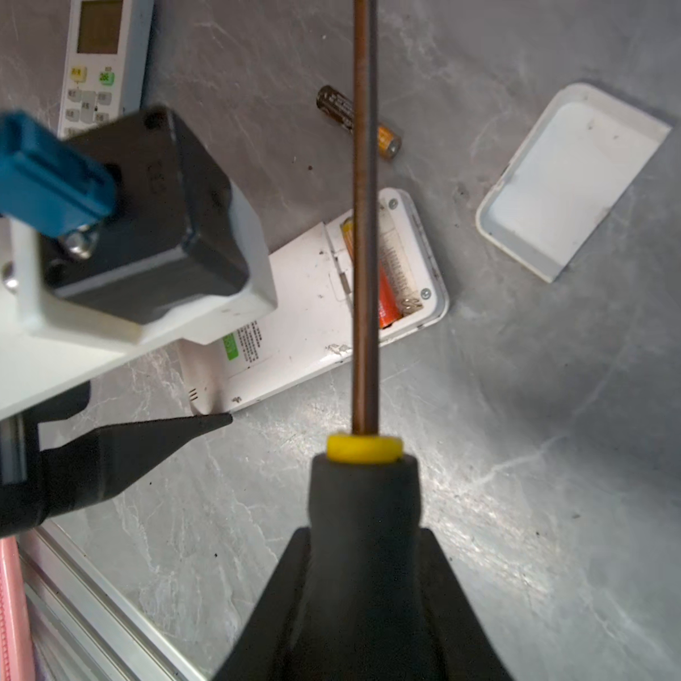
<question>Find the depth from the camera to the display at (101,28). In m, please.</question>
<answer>0.217 m</answer>
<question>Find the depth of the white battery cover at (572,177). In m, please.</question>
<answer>0.136 m</answer>
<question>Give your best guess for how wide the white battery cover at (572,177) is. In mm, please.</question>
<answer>38 mm</answer>
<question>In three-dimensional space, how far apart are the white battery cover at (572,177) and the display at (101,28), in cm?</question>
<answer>26.1 cm</answer>
